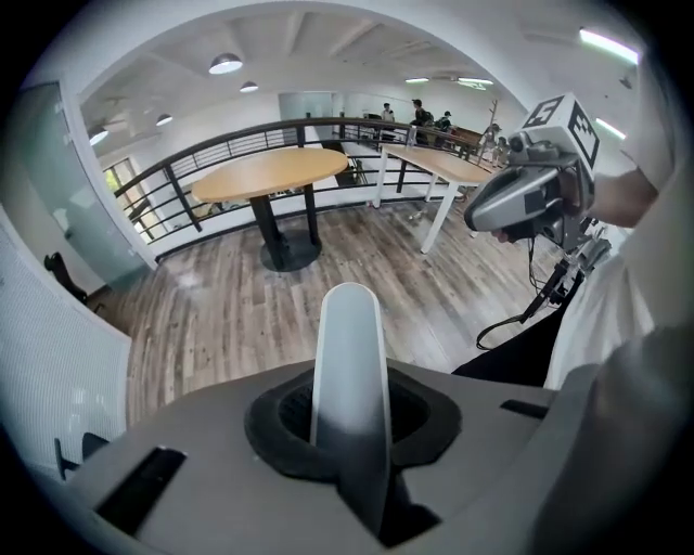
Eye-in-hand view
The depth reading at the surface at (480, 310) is 108.4 cm.
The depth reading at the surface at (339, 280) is 123.0 cm.
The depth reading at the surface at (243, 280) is 119.0 cm.
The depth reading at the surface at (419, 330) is 100.1 cm.
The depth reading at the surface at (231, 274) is 121.9 cm.
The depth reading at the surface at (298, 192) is 185.9 cm.
